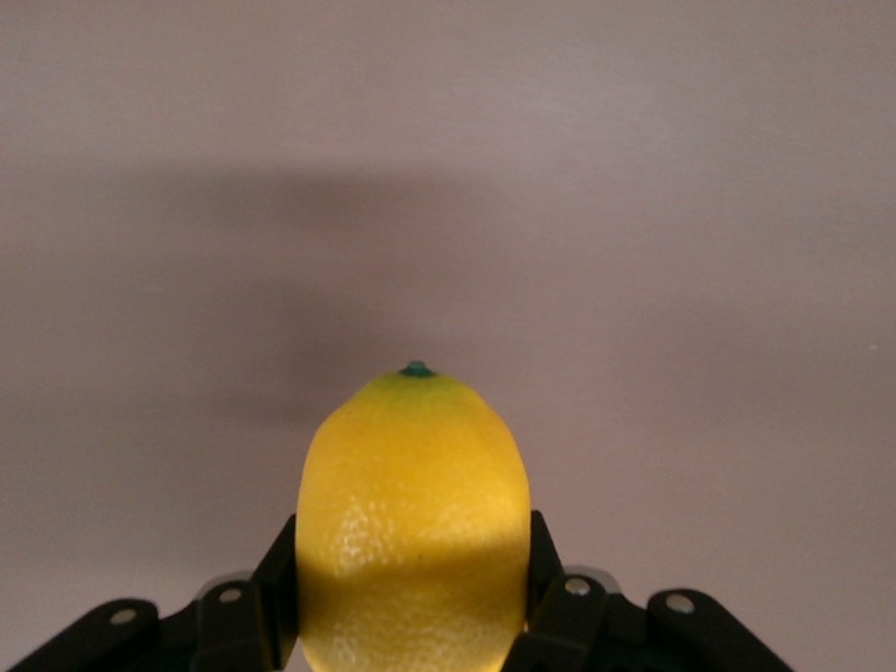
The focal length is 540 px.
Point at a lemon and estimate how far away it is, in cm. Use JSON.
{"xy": [412, 511], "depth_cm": 11.3}
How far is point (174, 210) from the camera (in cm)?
29.5
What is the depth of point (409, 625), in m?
0.110
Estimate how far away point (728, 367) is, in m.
0.321
